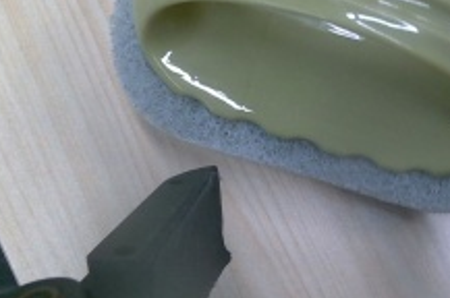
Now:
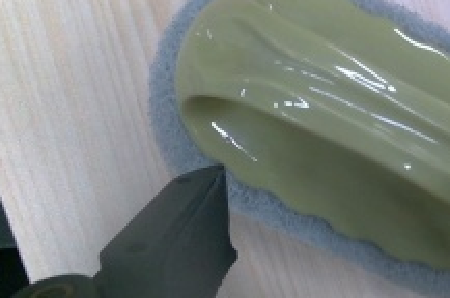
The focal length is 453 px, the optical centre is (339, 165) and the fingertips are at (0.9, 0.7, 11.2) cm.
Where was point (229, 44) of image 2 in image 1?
out of view
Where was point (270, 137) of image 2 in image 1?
[240, 52]
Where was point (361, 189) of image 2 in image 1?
[342, 95]
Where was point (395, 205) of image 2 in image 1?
[380, 107]
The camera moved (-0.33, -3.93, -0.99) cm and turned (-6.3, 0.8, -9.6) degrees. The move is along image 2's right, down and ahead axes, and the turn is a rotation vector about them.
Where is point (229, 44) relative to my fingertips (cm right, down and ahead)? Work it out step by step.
Match in image 1: out of view, so can't triangulate
Depth: about 12.0 cm
Right of the camera = (x - centre x) * depth / focal length = (229 - 339) * 12.0 / 453 = -2.9 cm
Down from the camera = (y - centre y) * depth / focal length = (44 - 165) * 12.0 / 453 = -3.2 cm
Offset = (right, down, depth) - fingertips = (-2.9, -3.2, 12.0) - (0.9, 0.7, 11.2) = (-3.8, -3.9, 0.8) cm
Between the fingers? no
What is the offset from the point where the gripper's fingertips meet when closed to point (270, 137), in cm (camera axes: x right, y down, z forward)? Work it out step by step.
Match in image 1: (240, 52)
Lens distortion: small
Without the rotation = (240, 52) rotated by (6.3, -0.8, 9.6) degrees = (255, -19)
Shift in y = -19 - 137 = -156 px
Pixels from centre = -19 - 165 = -184 px
Depth = (focal length * move down - pixels from centre * move ahead) / shift = (453 * (-3.93) - (-184) * (-0.99)) / (-156) = (-1780.29 - 182.16) / (-156) = -1962.45 / (-156) = 12.6 cm
Right of the camera = (x - centre x) * depth / focal length = (270 - 339) * 12.6 / 453 = -1.9 cm
Down from the camera = (y - centre y) * depth / focal length = (137 - 165) * 12.6 / 453 = -0.8 cm
Offset = (right, down, depth) - fingertips = (-1.9, -0.8, 12.6) - (0.9, 0.7, 11.2) = (-2.8, -1.5, 1.4) cm
Between the fingers? no
